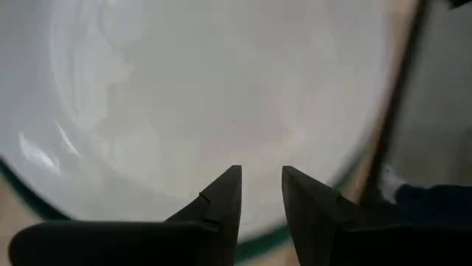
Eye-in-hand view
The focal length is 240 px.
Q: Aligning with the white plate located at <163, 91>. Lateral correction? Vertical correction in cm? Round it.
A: 7 to the left; 3 up
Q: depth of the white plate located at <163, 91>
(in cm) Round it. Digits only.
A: 18
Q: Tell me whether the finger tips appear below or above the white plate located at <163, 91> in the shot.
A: below
